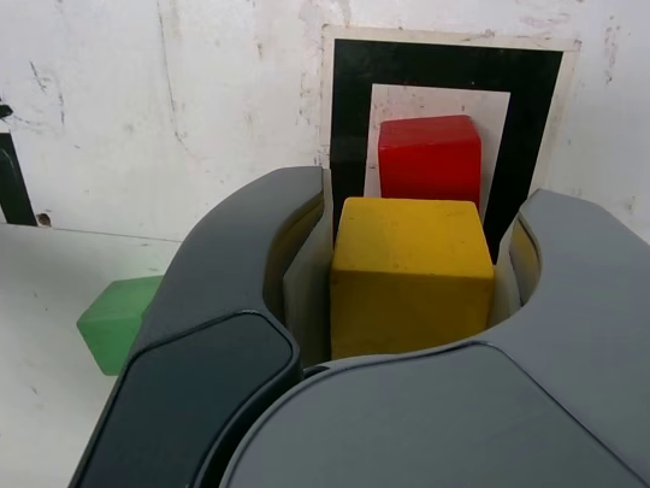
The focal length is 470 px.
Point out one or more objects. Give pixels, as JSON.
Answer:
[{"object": "yellow cube", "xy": [412, 286]}]

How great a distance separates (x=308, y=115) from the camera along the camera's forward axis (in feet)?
0.73

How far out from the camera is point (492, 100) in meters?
0.21

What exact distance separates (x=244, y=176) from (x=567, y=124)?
0.15 m

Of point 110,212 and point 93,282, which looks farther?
point 93,282

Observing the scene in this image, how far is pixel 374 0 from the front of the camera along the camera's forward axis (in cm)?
19.5

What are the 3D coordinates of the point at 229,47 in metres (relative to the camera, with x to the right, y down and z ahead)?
(-0.044, -0.090, 0.211)

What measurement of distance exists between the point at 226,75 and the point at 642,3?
175mm

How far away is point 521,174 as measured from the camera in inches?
8.78

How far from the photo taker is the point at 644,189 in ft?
0.72

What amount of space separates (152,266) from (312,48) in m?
0.16

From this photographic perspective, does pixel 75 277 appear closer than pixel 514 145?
No

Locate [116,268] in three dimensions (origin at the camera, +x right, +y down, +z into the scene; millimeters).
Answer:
(-126, 14, 280)

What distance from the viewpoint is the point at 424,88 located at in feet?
0.69

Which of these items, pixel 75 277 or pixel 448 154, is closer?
pixel 448 154

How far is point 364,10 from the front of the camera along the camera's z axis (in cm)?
19.7

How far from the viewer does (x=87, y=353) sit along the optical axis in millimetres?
320

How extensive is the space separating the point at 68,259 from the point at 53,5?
0.468ft
